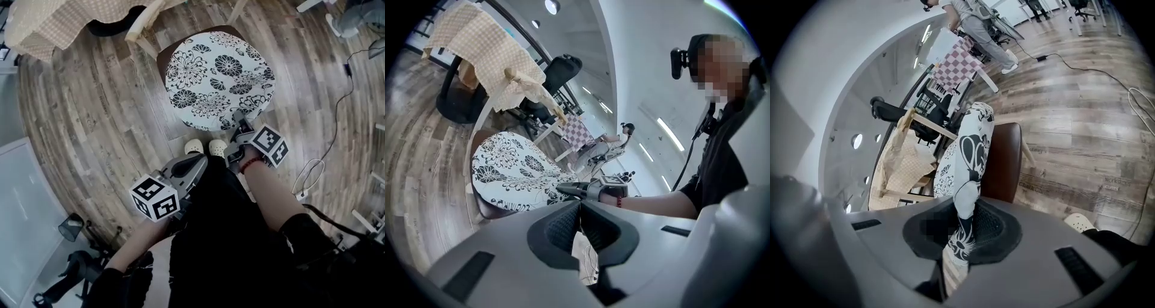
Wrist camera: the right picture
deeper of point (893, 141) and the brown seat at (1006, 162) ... point (893, 141)
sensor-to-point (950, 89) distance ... 1249 mm
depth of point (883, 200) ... 466 mm
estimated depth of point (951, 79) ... 1047 mm
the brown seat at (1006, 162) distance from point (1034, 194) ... 442 mm
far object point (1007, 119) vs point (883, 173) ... point (1007, 119)
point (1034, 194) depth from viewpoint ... 432 mm
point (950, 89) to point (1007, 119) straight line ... 1017 mm
